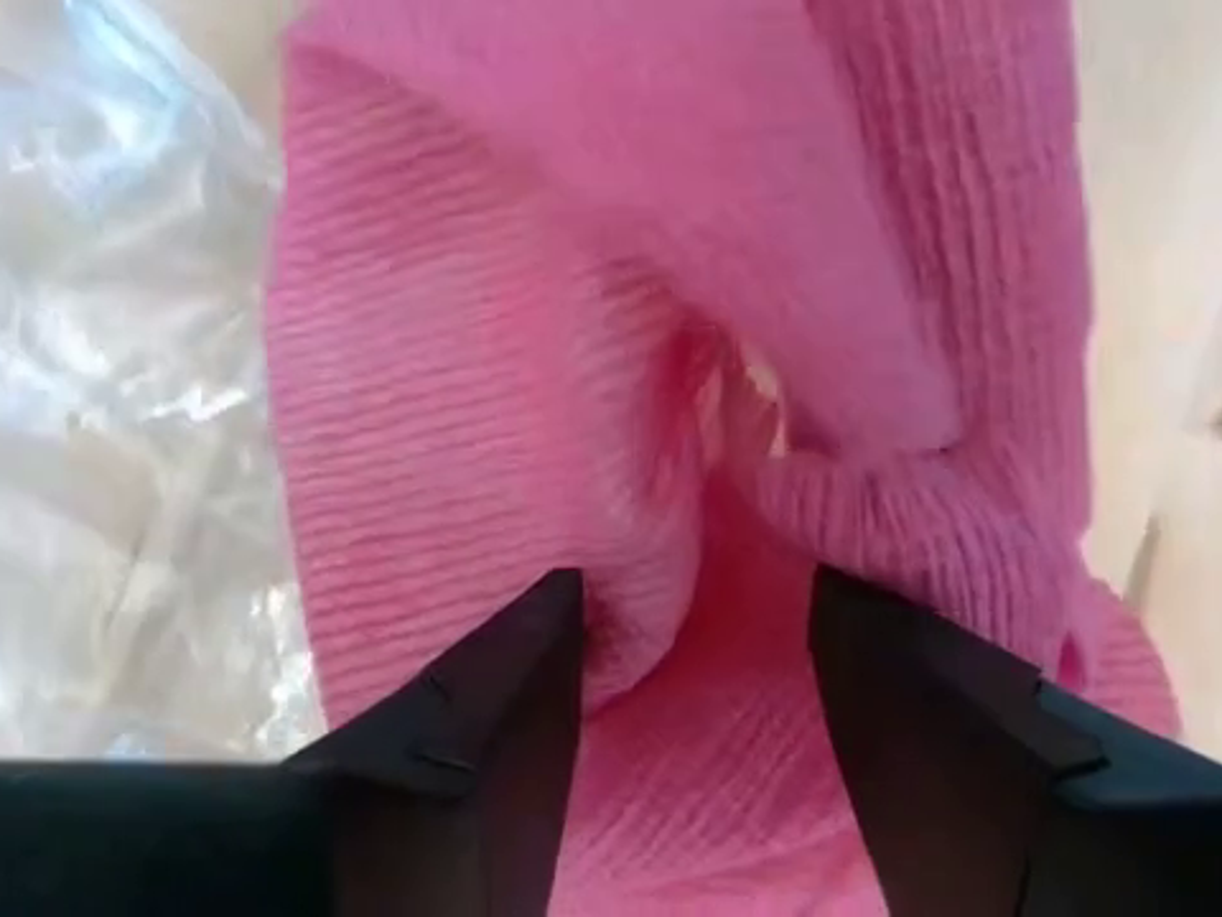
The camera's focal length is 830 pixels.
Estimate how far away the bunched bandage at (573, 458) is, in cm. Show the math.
Physical span ≈ 10.7 cm
Endpoints: (281, 458), (1088, 458)
Span in the image = 1088 - 281 = 807 px
Depth = focal length × physical span / span in the image = 830 × 10.7 / 807 = 11.0 cm
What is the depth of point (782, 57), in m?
0.095
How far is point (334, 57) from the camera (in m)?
0.109
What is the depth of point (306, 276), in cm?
11.8
